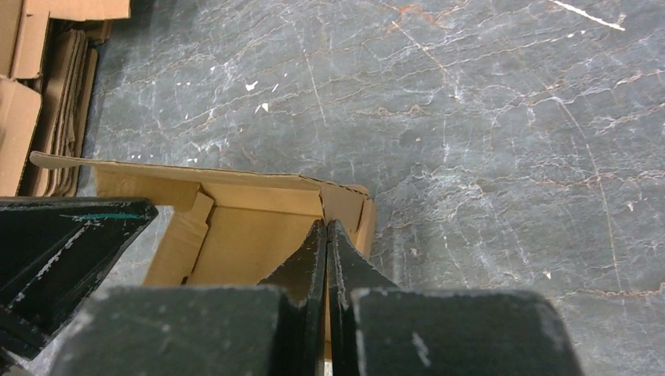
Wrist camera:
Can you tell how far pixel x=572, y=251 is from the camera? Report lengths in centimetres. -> 18.6cm
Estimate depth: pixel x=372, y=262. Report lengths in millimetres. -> 216mm
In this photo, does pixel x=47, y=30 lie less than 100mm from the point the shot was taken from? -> no
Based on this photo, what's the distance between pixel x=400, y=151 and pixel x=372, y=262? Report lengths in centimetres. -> 7.6cm
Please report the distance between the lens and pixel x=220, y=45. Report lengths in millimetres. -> 298mm
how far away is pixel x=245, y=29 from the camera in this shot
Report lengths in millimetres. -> 294mm
